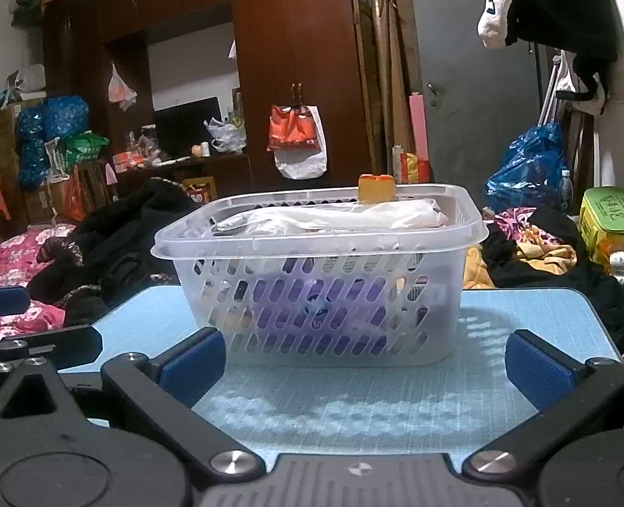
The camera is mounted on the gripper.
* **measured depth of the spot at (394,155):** 2.71 meters
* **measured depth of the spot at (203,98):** 3.24 meters
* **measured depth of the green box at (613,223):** 1.01 meters
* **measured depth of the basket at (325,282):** 0.36 meters
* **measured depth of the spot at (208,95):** 3.22 meters
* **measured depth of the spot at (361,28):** 2.39 meters
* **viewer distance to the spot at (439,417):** 0.31 meters
